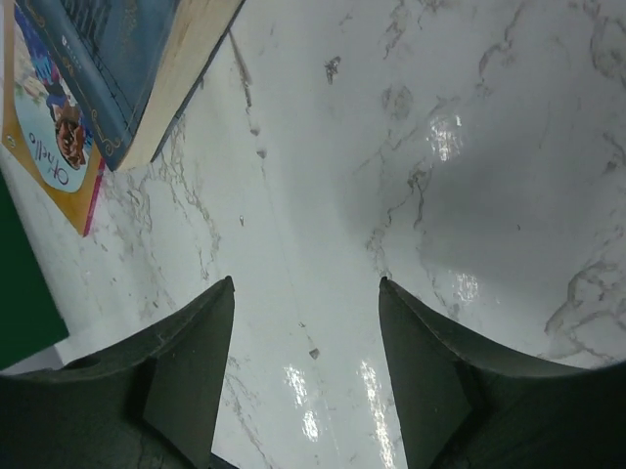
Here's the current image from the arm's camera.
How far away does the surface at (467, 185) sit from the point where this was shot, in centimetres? 13.9 cm
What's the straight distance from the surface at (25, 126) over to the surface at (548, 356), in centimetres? 42.9 cm
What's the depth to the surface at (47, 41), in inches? 9.5 in
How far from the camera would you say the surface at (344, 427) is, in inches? 9.1 in
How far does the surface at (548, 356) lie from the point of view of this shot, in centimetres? 14.2 cm
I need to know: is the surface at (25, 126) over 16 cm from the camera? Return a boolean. true
